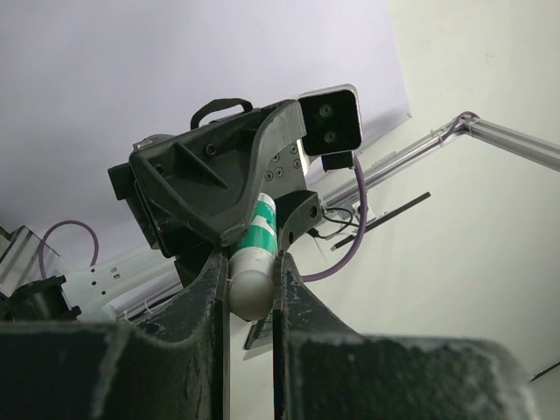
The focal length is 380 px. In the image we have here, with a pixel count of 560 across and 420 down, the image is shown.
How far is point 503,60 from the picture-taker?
3.305 feet

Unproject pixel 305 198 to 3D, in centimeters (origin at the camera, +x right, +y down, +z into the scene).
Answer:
(1.6, -0.7, 23.9)

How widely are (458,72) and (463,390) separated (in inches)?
43.72

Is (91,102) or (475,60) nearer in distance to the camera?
(91,102)

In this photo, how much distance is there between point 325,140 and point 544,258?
1683mm

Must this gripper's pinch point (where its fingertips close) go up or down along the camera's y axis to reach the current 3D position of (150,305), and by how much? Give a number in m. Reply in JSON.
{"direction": "down", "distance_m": 0.203}

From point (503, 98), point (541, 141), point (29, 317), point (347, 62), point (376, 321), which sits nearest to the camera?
point (29, 317)

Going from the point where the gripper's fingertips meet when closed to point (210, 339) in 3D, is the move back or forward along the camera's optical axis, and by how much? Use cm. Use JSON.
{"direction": "back", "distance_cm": 8.3}

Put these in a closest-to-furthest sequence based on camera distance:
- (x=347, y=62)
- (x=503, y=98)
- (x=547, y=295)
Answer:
(x=347, y=62)
(x=503, y=98)
(x=547, y=295)

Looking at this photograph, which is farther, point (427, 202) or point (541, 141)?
point (427, 202)

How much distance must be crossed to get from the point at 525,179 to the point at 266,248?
4.717 feet

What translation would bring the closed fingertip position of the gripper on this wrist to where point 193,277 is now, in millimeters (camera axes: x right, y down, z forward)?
(-35, 16, 40)

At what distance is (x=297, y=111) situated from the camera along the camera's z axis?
22.7 centimetres

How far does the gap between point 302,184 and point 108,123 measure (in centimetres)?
57.5

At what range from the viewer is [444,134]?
0.842 meters

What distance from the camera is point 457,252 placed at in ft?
4.537

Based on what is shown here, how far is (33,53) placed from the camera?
61.4 cm

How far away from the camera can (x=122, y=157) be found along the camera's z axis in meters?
0.735

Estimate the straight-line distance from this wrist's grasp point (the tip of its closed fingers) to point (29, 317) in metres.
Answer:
0.468

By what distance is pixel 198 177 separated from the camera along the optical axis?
0.187m

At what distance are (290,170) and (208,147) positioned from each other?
0.206ft

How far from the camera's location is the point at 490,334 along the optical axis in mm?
1717

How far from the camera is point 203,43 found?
2.267ft

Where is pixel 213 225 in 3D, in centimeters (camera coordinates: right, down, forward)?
(-2.4, 0.6, 13.8)

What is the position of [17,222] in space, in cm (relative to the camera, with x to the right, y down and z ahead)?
(-52.0, 2.5, 73.1)

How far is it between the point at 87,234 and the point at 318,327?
81.9 cm

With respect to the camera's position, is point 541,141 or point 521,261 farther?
point 521,261
